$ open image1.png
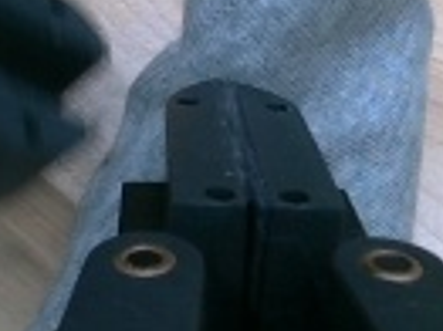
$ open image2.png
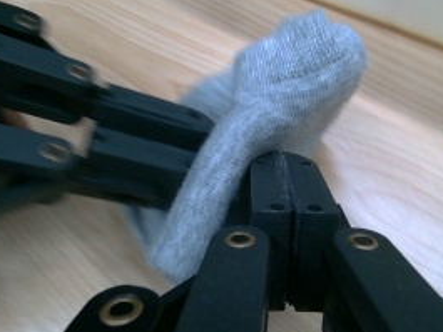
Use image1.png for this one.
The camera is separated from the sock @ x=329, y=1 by 91 mm.
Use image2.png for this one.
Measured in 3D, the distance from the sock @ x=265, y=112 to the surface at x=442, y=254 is 78 mm.
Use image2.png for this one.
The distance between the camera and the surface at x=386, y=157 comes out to 134 mm.
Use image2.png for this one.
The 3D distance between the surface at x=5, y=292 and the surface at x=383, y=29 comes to 194 mm.
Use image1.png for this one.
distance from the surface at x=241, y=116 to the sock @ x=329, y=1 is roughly 19 mm
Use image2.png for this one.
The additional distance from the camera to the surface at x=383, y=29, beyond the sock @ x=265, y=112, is 81 mm.
